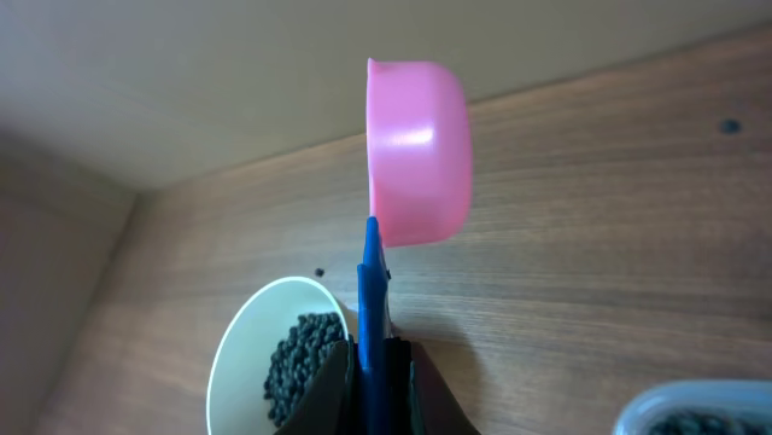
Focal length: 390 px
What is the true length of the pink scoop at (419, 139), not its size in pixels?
2.6 inches.
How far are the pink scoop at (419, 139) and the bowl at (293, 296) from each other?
11.5 inches.
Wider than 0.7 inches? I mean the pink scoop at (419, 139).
Yes.
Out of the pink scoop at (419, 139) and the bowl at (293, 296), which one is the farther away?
The bowl.
